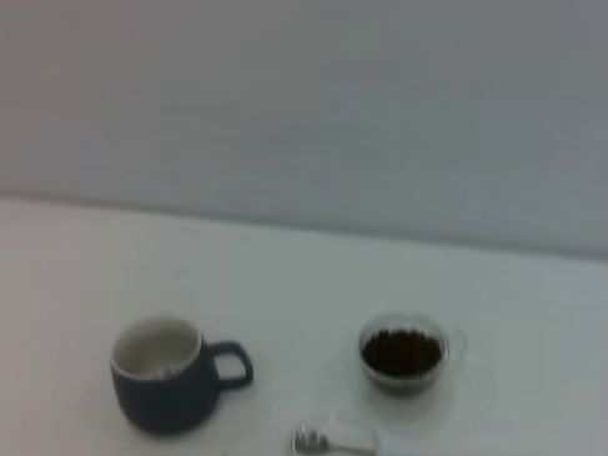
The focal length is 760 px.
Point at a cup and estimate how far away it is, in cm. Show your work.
Location: (167, 381)
Opposite edges: (137, 322), (209, 413)
Size in the image = √((209 - 137)² + (413 - 322)²) = 116 px
Actual size ≈ 10.7 cm
Distance from the camera = focal length · actual size / size in the image = 760 · 10.7 / 116 = 70.1 cm
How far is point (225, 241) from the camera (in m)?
0.90
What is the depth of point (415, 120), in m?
0.80
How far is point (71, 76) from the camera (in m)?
0.83
